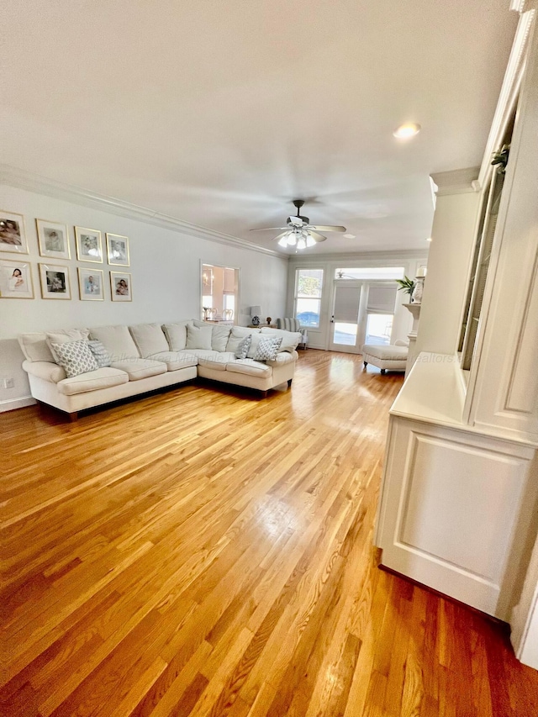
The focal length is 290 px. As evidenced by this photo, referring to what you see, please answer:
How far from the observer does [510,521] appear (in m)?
1.26

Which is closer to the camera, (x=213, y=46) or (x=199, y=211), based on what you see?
(x=213, y=46)

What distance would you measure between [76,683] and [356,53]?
296 centimetres

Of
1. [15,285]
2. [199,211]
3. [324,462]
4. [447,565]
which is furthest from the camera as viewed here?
[199,211]

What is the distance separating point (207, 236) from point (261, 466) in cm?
470

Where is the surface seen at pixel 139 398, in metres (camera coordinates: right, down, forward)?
(-1.80, 0.56, 4.08)

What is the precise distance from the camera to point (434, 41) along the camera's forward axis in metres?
1.37

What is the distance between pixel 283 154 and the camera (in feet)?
8.17

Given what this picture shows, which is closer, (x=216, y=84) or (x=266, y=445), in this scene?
(x=216, y=84)

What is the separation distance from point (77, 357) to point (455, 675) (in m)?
3.91

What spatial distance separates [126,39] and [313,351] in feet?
23.6

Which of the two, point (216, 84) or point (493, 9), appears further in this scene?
point (216, 84)

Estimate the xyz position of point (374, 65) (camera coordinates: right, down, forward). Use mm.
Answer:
(551, -1527, 1525)

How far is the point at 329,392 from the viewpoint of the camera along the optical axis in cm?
457

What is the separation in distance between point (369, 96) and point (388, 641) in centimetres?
282

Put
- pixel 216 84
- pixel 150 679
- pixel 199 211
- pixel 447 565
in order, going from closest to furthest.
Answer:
pixel 150 679 → pixel 447 565 → pixel 216 84 → pixel 199 211

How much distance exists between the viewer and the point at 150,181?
3.27 metres

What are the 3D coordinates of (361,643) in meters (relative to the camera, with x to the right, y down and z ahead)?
(0.39, 1.21, 1.24)

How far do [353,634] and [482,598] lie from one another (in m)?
0.63

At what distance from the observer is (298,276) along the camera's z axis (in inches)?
336

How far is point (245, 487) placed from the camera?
2215 mm

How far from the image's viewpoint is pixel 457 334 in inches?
115

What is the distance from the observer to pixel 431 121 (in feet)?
6.45
